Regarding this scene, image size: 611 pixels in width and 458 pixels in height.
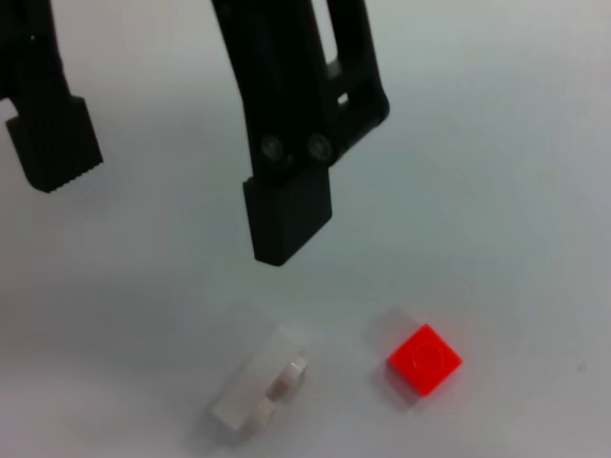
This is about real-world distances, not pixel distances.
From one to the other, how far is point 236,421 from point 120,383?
0.145 feet

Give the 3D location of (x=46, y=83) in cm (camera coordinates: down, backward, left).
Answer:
(-3.4, -15.1, 6.0)

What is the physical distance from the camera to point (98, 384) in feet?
0.668

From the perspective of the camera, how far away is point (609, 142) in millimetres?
211

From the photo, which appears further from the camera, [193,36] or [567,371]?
[193,36]

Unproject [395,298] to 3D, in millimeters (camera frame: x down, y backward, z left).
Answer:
(22, -204, -28)

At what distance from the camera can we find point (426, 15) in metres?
0.228

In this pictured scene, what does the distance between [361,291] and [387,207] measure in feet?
0.095

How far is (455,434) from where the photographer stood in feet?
0.630

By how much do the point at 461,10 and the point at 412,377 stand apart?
127 mm

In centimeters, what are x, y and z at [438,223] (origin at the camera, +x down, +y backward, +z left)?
(-0.2, -20.9, -4.3)

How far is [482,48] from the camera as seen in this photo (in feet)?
0.733

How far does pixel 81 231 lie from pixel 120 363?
4.7 centimetres

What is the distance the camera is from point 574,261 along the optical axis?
202 mm

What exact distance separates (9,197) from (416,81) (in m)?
0.144

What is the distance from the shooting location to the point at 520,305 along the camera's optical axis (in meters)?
0.200

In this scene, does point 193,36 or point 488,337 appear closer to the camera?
point 488,337

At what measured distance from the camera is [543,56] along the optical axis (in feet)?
0.725

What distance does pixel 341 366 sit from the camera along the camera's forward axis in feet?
0.654

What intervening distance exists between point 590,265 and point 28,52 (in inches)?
6.58
